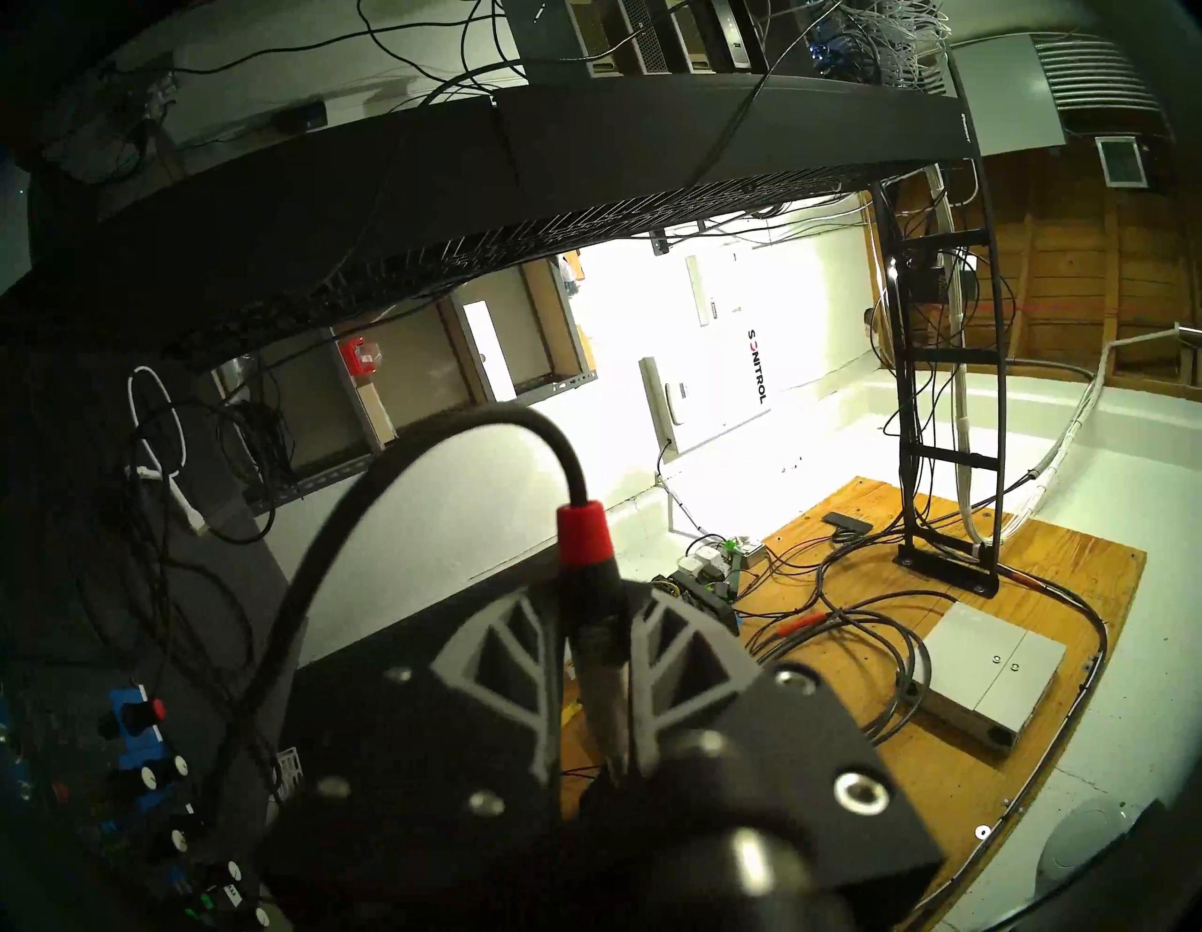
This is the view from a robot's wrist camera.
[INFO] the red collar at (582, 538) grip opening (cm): 1.3
